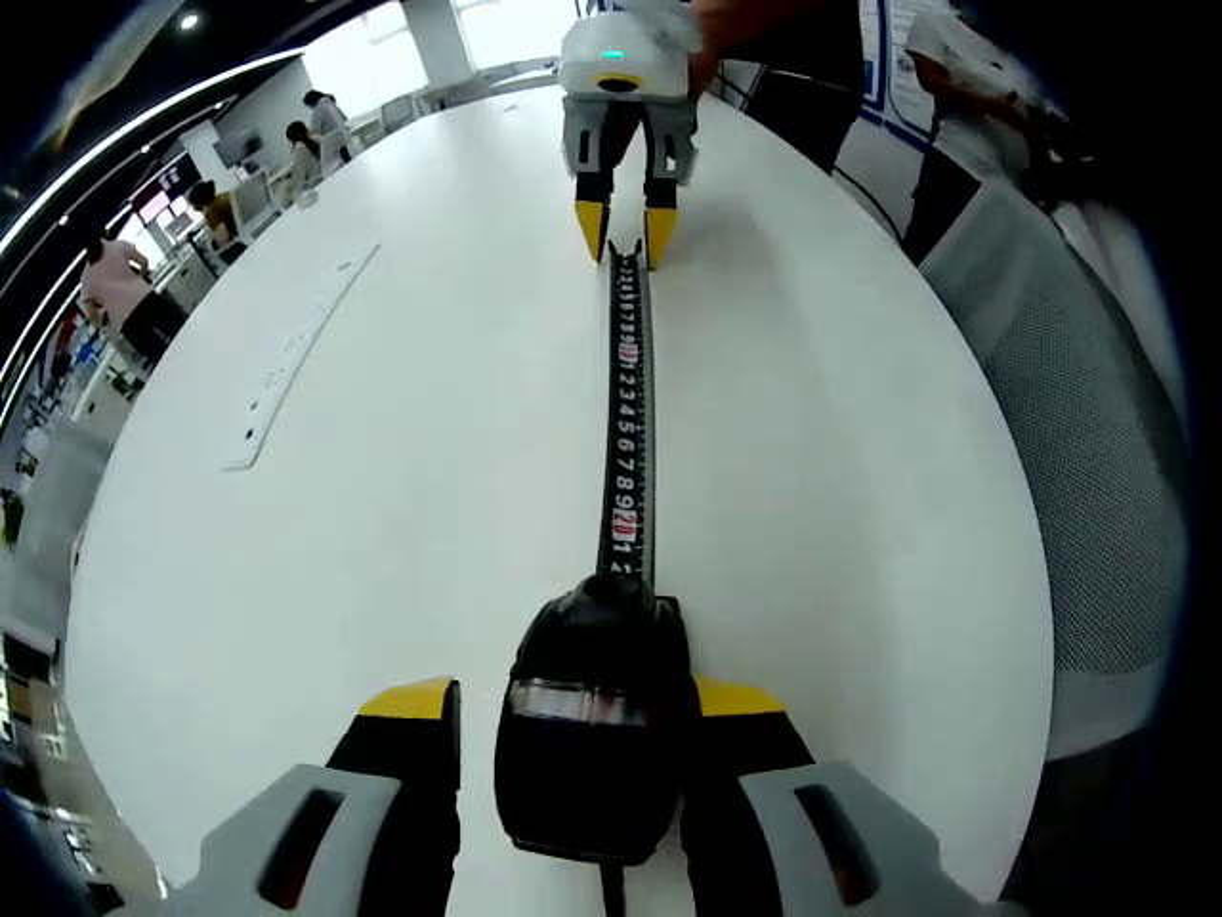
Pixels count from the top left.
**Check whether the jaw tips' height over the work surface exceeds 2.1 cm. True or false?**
True

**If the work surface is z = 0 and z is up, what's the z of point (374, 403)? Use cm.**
0.0

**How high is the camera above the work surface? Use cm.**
17.0

